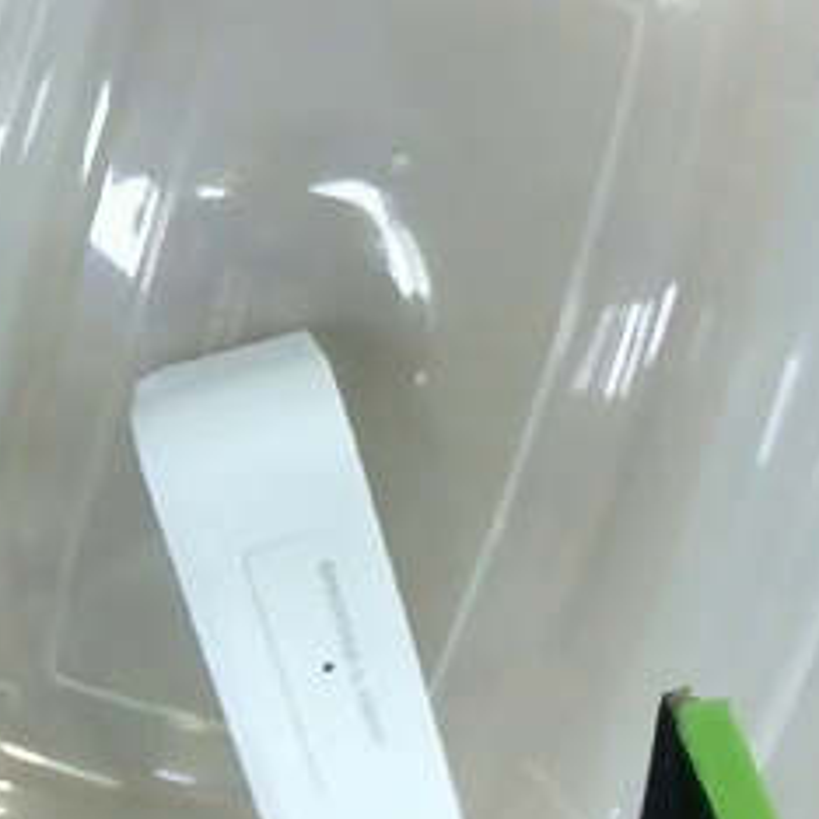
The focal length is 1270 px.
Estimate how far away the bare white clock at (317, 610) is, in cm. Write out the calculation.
True span ~ 4.7 cm
Opposite edges: (201, 646), (398, 586)
Span in the image = sqrt((398 - 201)**2 + (646 - 586)**2) = 206 px
Distance = focal length * true span / span in the image = 1270 * 4.7 / 206 = 29.0 cm
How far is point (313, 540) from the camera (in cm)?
28.4
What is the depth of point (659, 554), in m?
0.362
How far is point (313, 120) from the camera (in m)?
0.338
